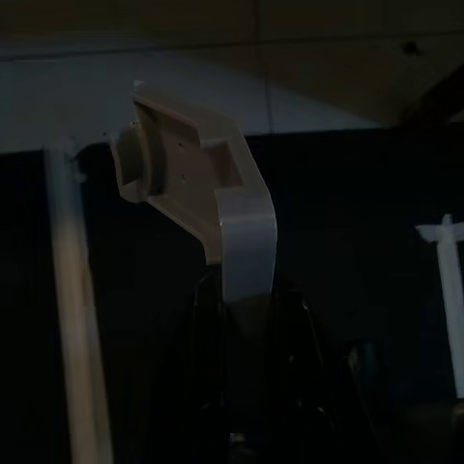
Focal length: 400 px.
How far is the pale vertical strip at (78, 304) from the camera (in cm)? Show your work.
Real size ≈ 5.9 cm
Opposite edges: (58, 307), (93, 303)
Apparent size = sqrt((93 - 58)^2 + (307 - 303)^2) = 35 px
Distance from the camera = focal length * real size / apparent size = 400 * 5.9 / 35 = 67.4 cm
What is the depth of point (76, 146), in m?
0.713
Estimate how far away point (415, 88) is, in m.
0.774
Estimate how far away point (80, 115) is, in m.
0.723
